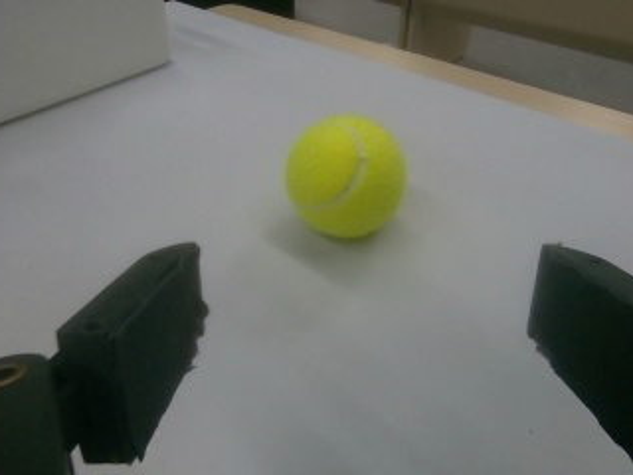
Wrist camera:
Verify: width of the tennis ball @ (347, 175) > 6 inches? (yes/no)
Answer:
No.
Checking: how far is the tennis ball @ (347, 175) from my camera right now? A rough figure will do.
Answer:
21 centimeters.
